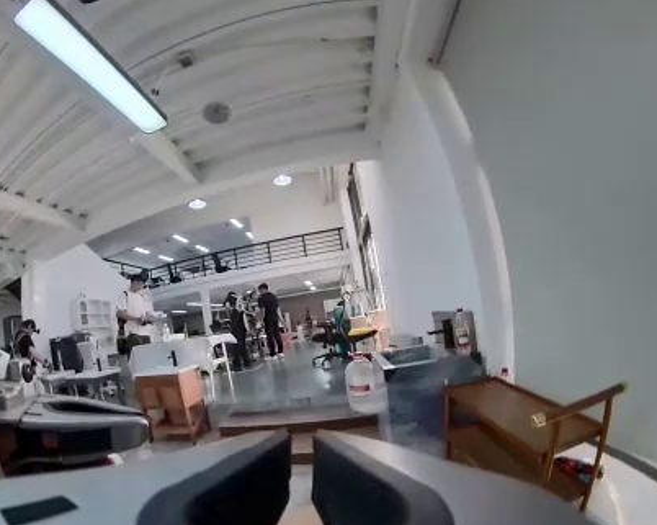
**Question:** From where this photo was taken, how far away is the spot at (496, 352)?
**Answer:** 3.6 feet

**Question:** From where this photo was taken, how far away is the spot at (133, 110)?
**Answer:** 4.2 feet

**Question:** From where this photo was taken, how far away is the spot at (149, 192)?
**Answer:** 8.2 feet

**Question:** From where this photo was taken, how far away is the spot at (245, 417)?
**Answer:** 6.6 feet

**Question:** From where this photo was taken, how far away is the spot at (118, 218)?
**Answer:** 8.1 feet

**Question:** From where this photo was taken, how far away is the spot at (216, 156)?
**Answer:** 8.1 feet

